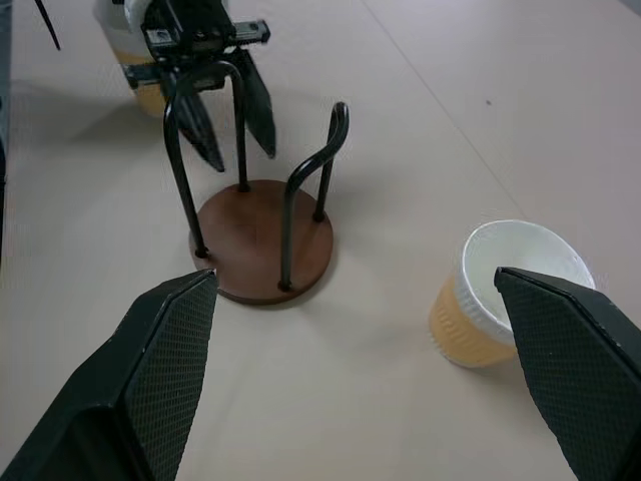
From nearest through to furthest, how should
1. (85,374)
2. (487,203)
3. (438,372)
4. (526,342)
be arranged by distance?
1. (85,374)
2. (526,342)
3. (438,372)
4. (487,203)

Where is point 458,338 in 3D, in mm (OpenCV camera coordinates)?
(82, 57, 228)

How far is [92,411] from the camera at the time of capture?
5.5 cm

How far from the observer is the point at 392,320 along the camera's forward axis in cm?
28.0

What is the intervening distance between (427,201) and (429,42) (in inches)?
9.73

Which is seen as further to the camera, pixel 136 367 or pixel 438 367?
pixel 438 367

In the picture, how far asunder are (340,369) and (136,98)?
300 millimetres

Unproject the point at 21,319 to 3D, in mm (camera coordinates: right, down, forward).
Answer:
(-190, 51, 252)

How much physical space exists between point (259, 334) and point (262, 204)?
10.1cm

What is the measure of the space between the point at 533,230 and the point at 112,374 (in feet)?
0.761

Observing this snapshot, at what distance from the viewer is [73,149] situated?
0.326 m

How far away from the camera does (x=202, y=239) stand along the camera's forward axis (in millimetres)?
287

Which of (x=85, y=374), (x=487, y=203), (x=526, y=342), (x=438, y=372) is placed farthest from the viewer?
(x=487, y=203)

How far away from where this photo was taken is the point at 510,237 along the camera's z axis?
23.2cm

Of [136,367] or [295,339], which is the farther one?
[295,339]

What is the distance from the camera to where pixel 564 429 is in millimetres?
74

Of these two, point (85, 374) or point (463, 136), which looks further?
point (463, 136)

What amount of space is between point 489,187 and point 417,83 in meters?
0.148

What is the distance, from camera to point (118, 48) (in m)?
0.300

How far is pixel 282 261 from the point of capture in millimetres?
245

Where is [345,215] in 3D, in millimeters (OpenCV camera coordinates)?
(24, -20, 321)

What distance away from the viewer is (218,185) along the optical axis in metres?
0.324

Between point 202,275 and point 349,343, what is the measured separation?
19.1cm
